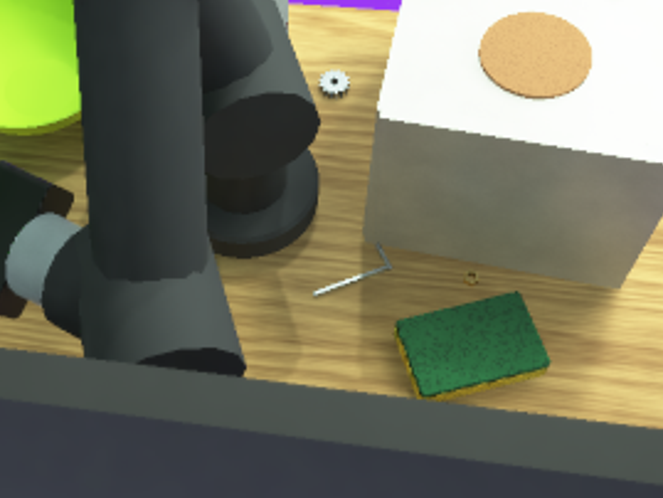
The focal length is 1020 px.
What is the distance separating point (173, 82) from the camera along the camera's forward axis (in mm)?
657

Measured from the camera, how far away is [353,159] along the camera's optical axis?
102.7cm

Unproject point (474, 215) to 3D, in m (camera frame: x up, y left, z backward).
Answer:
(0.028, -0.122, -0.906)

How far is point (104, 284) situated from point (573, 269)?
1.493 feet

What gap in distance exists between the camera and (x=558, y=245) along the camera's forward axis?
0.920 m

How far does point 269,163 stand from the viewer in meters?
0.861

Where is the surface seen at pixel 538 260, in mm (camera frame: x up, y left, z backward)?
(-11, -183, -946)

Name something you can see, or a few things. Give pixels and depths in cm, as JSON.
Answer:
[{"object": "coaster", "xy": [536, 55], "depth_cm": 84.8}, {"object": "sponge", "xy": [471, 348], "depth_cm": 89.7}, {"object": "bowl", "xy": [13, 60], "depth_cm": 107.4}]

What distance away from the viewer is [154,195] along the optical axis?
664 millimetres

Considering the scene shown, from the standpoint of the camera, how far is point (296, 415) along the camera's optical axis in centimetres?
36.0

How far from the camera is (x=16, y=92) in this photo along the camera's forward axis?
1.054 meters

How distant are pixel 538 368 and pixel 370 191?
0.682 ft

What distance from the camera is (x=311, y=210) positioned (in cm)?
96.5
